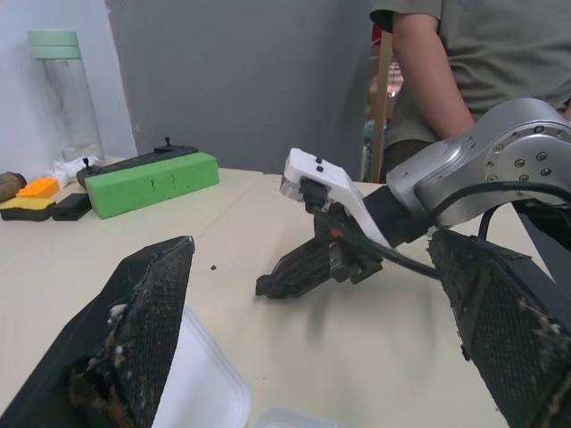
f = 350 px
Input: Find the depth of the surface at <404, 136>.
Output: 81.7 cm
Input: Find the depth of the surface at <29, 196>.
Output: 53.9 cm
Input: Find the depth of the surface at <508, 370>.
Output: 6.8 cm
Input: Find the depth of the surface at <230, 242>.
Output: 42.3 cm
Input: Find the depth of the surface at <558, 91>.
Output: 75.5 cm
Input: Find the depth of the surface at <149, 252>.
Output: 8.2 cm
